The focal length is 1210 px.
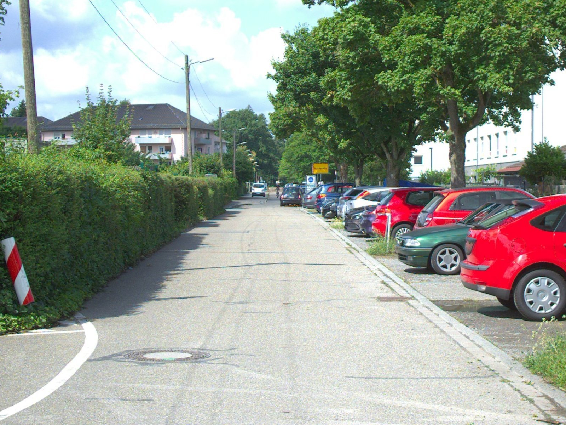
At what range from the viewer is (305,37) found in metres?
43.7

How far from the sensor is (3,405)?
8584mm

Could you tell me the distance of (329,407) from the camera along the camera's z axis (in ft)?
28.0

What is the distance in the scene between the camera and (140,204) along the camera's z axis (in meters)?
23.1

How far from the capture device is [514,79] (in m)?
23.0

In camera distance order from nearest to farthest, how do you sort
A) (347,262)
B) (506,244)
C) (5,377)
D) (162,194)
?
1. (5,377)
2. (506,244)
3. (347,262)
4. (162,194)

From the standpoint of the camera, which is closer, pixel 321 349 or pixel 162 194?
pixel 321 349

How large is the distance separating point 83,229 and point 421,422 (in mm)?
8773

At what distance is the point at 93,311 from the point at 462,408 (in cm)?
725

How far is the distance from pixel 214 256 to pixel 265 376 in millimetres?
15793

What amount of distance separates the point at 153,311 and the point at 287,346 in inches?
140

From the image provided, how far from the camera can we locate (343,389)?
9241 millimetres

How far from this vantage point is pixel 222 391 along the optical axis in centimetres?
917

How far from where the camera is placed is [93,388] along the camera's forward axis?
365 inches

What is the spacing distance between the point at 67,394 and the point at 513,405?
3251 millimetres

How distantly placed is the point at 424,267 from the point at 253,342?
32.1ft

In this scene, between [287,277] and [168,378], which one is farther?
[287,277]

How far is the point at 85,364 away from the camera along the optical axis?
34.3ft

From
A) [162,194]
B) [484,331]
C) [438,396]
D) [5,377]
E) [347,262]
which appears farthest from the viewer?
[162,194]

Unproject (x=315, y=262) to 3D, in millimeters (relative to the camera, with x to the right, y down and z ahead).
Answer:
(658, 997, 24444)

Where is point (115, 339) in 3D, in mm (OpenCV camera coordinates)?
(-1682, 1268, 12194)

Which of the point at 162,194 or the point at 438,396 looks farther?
the point at 162,194

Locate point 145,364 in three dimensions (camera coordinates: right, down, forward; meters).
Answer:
(-1.18, 1.31, 10.47)
